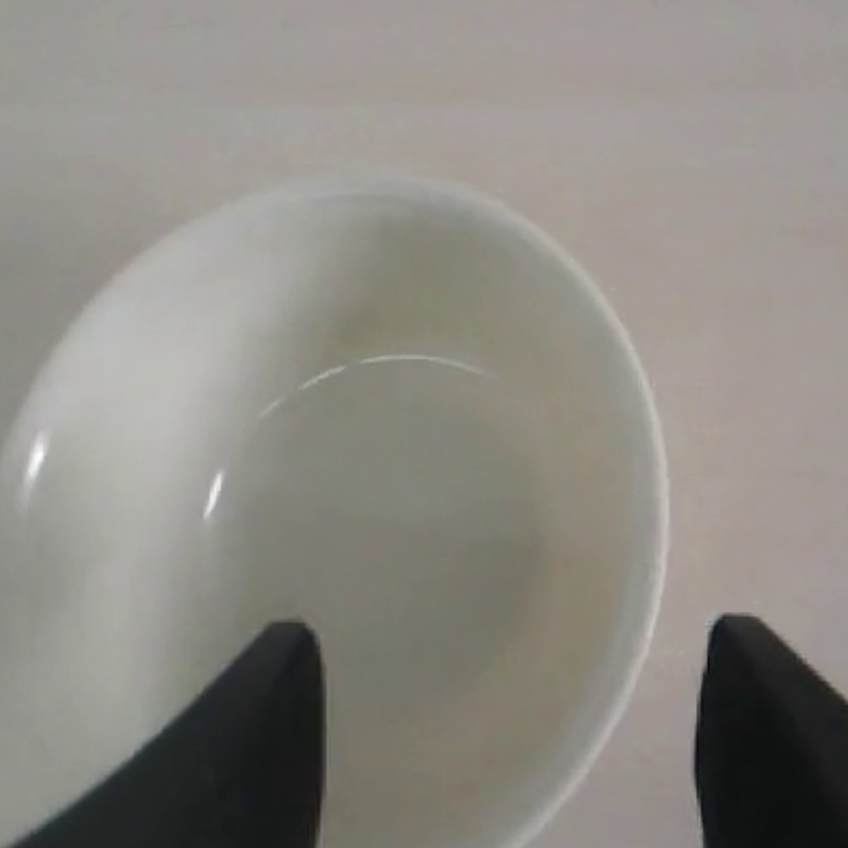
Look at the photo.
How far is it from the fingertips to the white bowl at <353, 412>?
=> about 12.5cm
